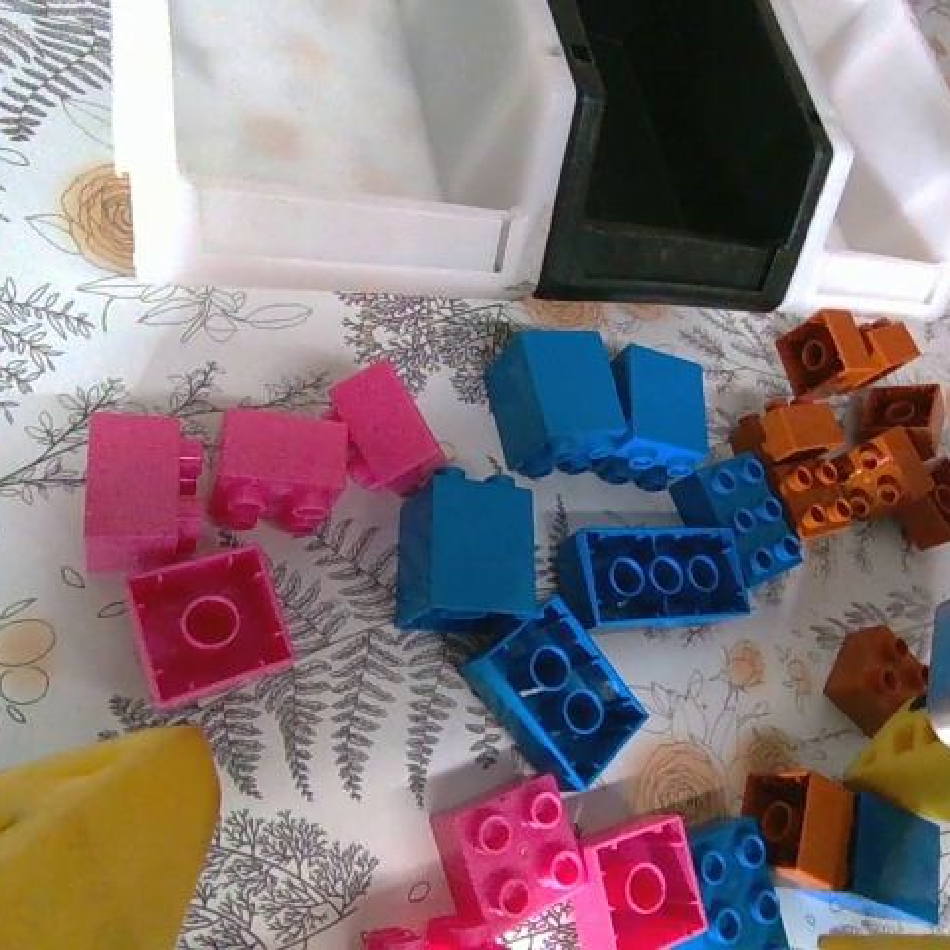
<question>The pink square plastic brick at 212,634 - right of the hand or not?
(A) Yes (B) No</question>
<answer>B</answer>
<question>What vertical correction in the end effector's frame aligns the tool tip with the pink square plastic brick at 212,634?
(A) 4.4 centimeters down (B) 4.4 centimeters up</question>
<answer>A</answer>
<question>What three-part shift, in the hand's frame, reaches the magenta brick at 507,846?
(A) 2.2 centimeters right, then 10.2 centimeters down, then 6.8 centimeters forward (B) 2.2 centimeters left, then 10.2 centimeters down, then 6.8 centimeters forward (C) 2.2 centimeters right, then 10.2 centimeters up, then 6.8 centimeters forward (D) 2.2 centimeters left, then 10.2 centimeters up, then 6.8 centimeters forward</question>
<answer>B</answer>
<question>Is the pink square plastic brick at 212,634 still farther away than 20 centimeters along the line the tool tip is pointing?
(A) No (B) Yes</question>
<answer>A</answer>
